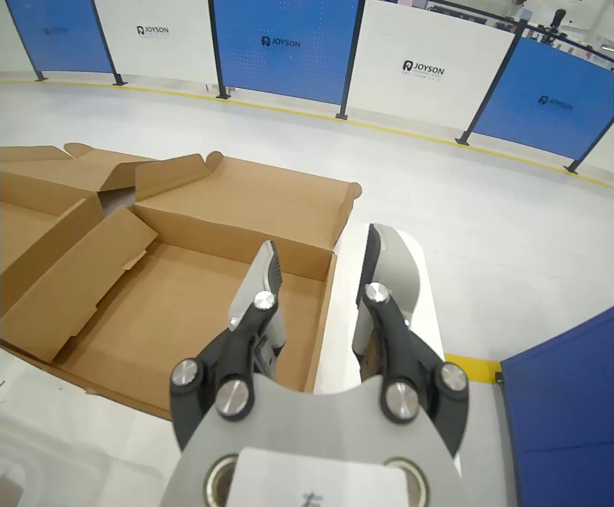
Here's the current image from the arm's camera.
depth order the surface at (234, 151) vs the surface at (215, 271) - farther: the surface at (234, 151)
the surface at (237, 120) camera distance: 249 cm
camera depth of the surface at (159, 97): 279 cm
